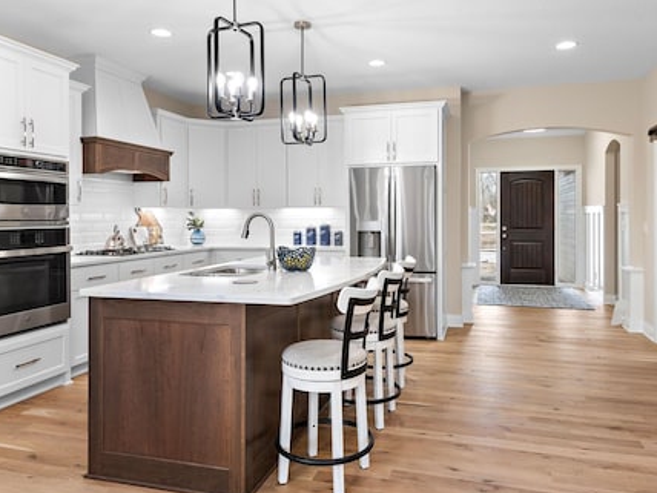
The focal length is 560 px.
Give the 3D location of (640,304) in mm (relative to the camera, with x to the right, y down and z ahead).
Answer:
(3325, 617, 5888)

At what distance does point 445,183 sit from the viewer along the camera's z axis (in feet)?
19.8

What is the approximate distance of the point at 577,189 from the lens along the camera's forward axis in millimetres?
9338

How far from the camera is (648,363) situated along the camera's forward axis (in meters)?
4.79

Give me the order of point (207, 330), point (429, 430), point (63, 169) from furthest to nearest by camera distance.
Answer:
point (63, 169) > point (429, 430) > point (207, 330)

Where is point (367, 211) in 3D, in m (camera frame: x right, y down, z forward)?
(0.42, -0.38, 5.90)

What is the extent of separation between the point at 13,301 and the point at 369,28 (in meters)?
3.19

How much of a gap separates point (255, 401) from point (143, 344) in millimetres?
581

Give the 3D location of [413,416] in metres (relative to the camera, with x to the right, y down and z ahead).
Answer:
(0.54, 1.07, 3.56)

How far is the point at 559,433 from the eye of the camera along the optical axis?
129 inches

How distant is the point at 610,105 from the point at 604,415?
3.71 m

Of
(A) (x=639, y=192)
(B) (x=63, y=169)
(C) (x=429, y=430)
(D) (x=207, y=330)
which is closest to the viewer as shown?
(D) (x=207, y=330)

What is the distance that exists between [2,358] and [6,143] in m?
1.40

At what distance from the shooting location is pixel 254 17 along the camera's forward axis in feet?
12.9

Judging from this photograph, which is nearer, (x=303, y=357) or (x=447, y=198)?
(x=303, y=357)

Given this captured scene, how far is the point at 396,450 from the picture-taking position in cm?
306

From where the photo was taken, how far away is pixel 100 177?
17.8 feet

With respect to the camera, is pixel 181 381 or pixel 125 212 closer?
pixel 181 381

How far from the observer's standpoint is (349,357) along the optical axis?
2580mm

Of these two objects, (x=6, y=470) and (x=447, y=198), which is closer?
(x=6, y=470)

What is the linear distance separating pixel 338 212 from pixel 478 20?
299 centimetres

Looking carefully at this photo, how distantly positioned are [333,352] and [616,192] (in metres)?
6.75

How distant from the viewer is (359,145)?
5929 millimetres
